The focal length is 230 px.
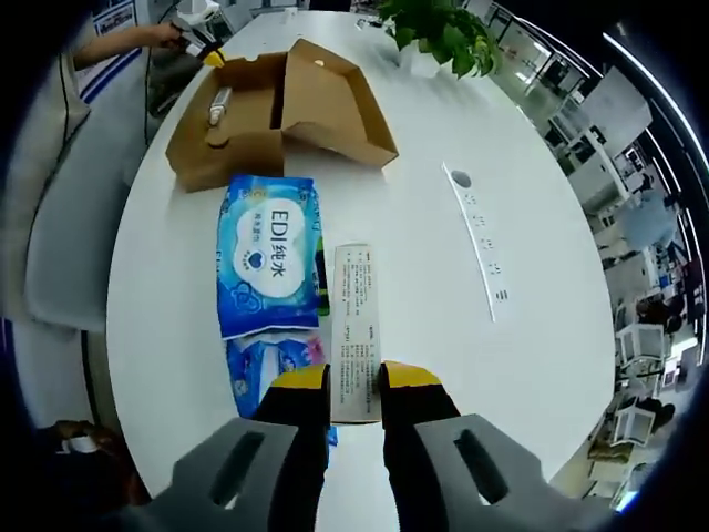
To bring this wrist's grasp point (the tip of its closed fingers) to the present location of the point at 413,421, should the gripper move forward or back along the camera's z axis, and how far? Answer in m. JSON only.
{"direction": "back", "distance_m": 0.064}

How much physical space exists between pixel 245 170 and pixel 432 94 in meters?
0.521

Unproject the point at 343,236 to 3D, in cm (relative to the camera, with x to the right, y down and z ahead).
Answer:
(-1.5, -3.2, 28.9)

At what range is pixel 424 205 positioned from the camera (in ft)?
1.081

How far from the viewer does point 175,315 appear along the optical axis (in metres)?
0.216

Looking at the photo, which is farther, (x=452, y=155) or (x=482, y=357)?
(x=452, y=155)

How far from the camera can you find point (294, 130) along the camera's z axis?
8.50 inches

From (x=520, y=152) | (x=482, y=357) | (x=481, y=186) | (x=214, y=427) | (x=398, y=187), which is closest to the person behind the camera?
(x=214, y=427)

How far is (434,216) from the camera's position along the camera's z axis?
12.84 inches

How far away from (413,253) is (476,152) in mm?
313

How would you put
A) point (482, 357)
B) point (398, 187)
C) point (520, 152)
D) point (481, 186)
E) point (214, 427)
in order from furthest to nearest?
point (520, 152) → point (481, 186) → point (398, 187) → point (482, 357) → point (214, 427)

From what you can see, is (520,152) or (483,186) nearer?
(483,186)

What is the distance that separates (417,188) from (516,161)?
1.191 ft

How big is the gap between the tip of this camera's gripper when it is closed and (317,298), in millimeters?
107

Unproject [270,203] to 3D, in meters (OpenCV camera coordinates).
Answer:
(-0.094, -0.065, 0.241)

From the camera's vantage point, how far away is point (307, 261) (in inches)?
9.17

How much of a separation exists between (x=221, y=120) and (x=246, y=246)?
296 millimetres

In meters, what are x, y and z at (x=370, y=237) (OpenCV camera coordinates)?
(0.019, -0.031, 0.294)

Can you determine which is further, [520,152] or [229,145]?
[520,152]

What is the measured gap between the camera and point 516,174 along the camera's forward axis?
1.392 feet

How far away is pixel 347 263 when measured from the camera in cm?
15.2

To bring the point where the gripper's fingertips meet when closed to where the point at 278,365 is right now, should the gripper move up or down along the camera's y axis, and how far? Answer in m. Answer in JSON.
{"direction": "down", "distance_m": 0.031}

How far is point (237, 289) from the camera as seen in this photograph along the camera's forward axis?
0.669 ft

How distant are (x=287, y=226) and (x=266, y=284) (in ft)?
0.215

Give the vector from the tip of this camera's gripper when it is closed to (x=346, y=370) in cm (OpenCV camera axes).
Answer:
(-1.6, 0.1, -1.6)

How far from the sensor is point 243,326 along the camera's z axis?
0.639 feet

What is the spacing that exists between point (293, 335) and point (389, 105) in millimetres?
471
